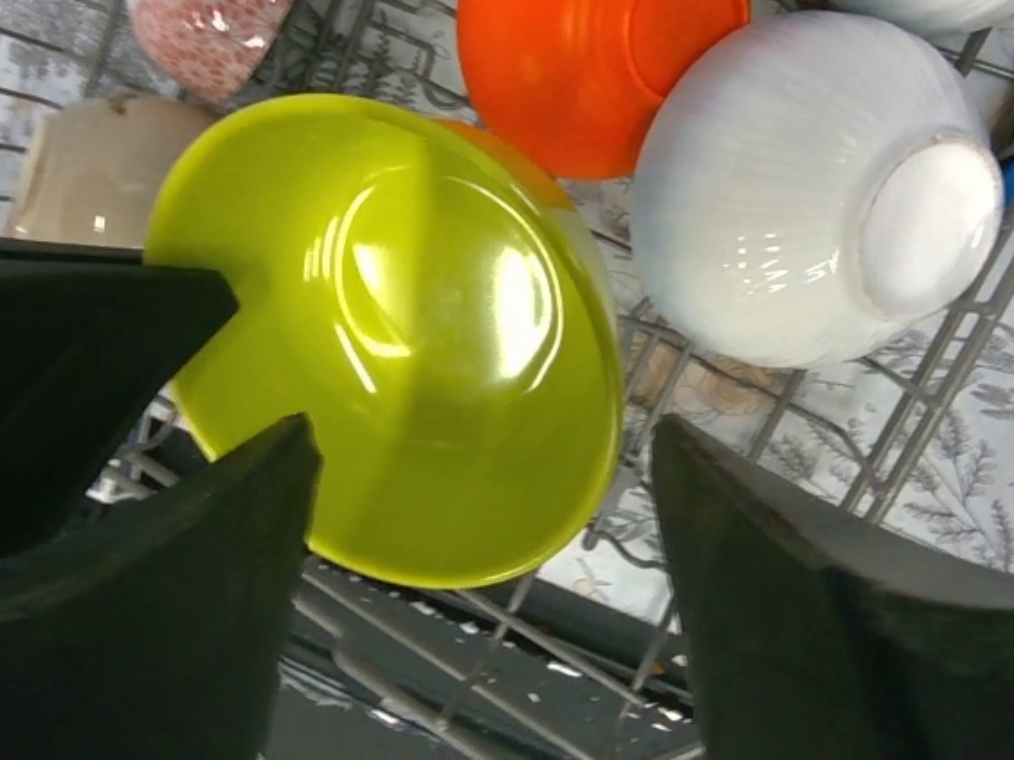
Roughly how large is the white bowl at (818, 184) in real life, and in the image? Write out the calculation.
Physical size: about 10.5 cm
Endpoints: (730, 37), (883, 343)
Size in pixels = sqrt((883 - 730)^2 + (343 - 37)^2) = 342 px
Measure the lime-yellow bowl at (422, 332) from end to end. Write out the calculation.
Physical size: about 10.8 cm
Endpoints: (335, 96), (446, 586)
Size in pixels = sqrt((446 - 335)^2 + (586 - 96)^2) = 502 px
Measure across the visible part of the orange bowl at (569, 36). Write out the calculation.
Physical size: about 8.7 cm
Endpoints: (458, 36), (723, 36)
Size in pixels = 723 - 458 = 265 px
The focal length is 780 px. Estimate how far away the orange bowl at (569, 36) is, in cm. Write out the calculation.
Depth = focal length * physical size / size in pixels = 780 * 8.7 / 265 = 25.6 cm
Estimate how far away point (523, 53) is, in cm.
25.3
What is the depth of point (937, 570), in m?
0.07
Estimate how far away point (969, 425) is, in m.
0.30
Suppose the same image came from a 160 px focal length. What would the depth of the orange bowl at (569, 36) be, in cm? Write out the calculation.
Depth = focal length * physical size / size in pixels = 160 * 8.7 / 265 = 5.3 cm
